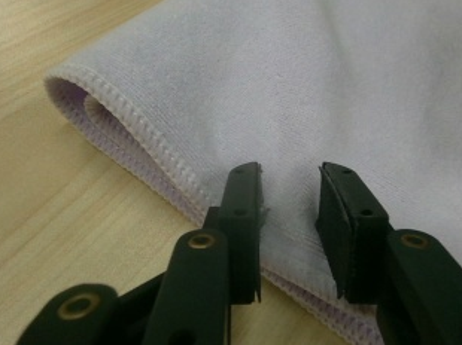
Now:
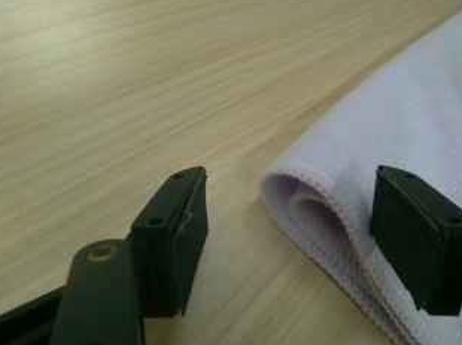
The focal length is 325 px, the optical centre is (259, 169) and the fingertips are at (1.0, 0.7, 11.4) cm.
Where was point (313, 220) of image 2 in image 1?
[120, 128]
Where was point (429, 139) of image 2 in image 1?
[269, 34]
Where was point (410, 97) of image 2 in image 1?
out of view
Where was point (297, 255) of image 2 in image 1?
[112, 169]
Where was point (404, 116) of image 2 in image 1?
[238, 10]
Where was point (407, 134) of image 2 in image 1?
[240, 29]
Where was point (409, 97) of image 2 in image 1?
out of view
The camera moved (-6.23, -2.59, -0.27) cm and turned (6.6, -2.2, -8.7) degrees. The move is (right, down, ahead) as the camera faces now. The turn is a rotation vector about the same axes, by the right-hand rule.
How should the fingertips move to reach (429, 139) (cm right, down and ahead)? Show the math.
In image 1: (269, 34)
Lens distortion: small
With the camera's turn undone = (269, 34) rotated by (-6.6, 2.2, 8.7) degrees = (298, 79)
Disparity in x = 298 - 429 = -131 px
Pixels from centre = 298 - 259 = 39 px
Depth = (focal length · move right - pixels from centre · move ahead) / disparity = (325 · (-6.23) - 39 · (-0.27)) / (-131) = (-2024.75 - (-10.53)) / (-131) = -2014.22 / (-131) = 15.4 cm
Right of the camera = (x - centre x) · depth / focal length = (429 - 259) · 15.4 / 325 = 8.1 cm
Down from the camera = (y - centre y) · depth / focal length = (139 - 169) · 15.4 / 325 = -1.4 cm
From the fingertips = (right, down, depth) - fingertips = (8.1, -1.4, 15.4) - (1.0, 0.7, 11.4) = (7.1, -2.1, 4.0) cm
Between the fingers? no
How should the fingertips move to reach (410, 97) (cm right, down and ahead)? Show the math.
In image 1: out of view, so can't triangulate
Depth ≈ 15.9 cm
Right of the camera = (x - centre x) · depth / focal length = (410 - 259) · 15.9 / 325 = 7.4 cm
Down from the camera = (y - centre y) · depth / focal length = (97 - 169) · 15.9 / 325 = -3.5 cm
From the fingertips = (right, down, depth) - fingertips = (7.4, -3.5, 15.9) - (1.0, 0.7, 11.4) = (6.4, -4.2, 4.5) cm
Between the fingers? no
